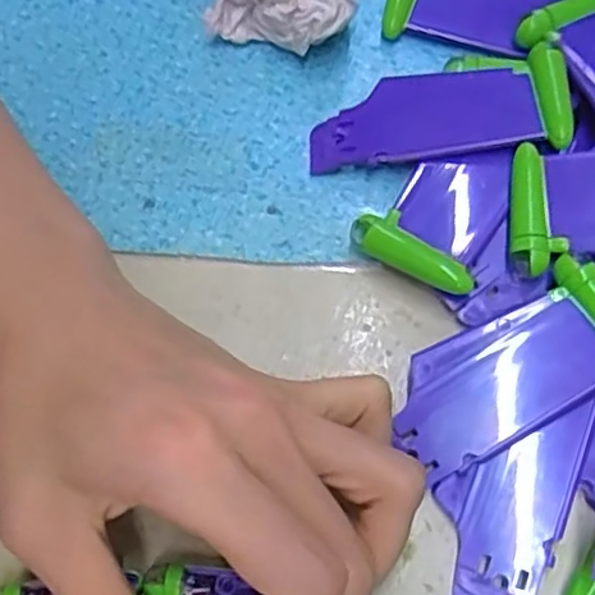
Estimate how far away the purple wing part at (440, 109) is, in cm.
26.2
